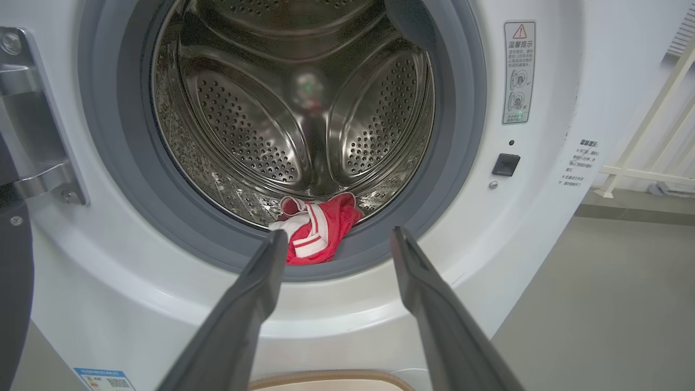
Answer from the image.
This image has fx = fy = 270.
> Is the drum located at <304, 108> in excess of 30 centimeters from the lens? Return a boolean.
true
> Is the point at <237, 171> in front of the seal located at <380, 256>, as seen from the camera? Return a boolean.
false
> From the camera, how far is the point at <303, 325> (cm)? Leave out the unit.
33.9
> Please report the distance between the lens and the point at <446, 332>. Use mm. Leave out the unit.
65
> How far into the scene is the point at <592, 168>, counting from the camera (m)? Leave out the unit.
0.247
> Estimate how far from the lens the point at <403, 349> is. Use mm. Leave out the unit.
374
